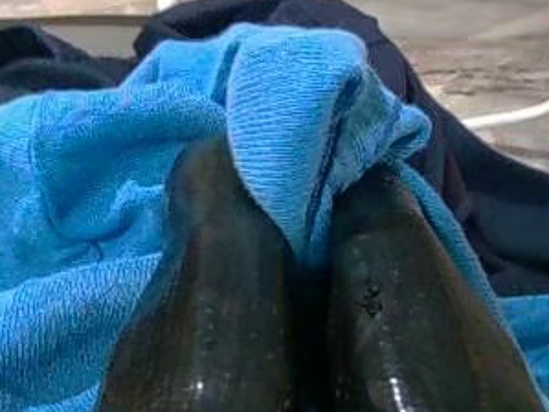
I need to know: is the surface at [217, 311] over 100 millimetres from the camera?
No
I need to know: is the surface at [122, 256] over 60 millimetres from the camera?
Yes
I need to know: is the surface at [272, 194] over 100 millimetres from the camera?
No
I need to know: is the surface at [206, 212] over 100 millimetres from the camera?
No
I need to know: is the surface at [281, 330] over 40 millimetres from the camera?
Yes
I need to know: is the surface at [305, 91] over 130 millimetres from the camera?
No
